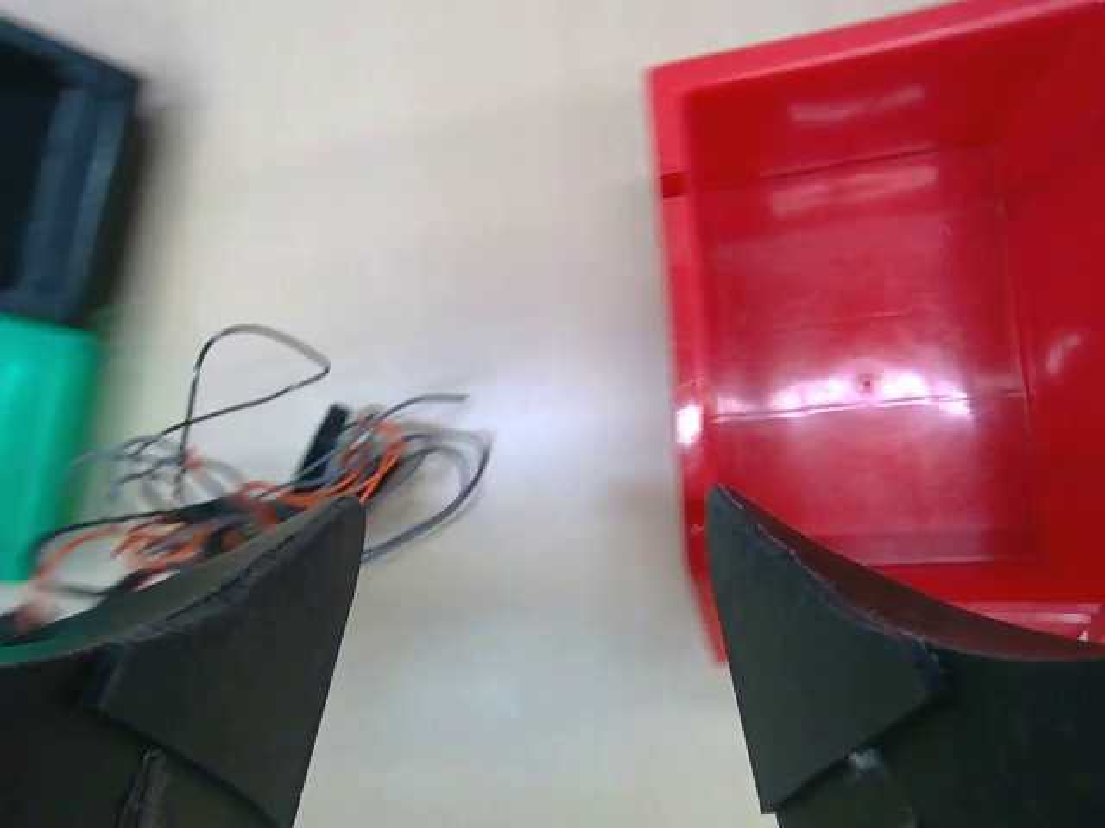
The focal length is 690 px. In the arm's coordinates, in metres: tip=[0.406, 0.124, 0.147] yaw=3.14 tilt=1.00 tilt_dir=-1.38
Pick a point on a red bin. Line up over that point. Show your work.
Red bin: pixel (884, 185)
Where the gripper would land: (633, 495)
Gap right in the picture ≈ 0.092 m
Gap up in the picture ≈ 0.106 m
Picture right, in the arm's axes = (cos(yaw), sin(yaw)) = (cos(3.14), sin(3.14)) = (-1.000, 0.002)
Picture up, in the arm's axes = (-sin(yaw), cos(yaw)) = (-0.002, -1.000)
Move = gap right × picture right + gap up × picture up = 0.092 × (-1.000, 0.002) + 0.106 × (-0.002, -1.000) = (-0.092, -0.106) m
Target = tip + move = (0.406, 0.124) + (-0.092, -0.106) = (0.314, 0.018) m
Length of the move = √((-0.092)² + (-0.106)²) = 0.140 m
Lined up before the move (within 0.02 m)? 0.140 ≥ 0.02, so no
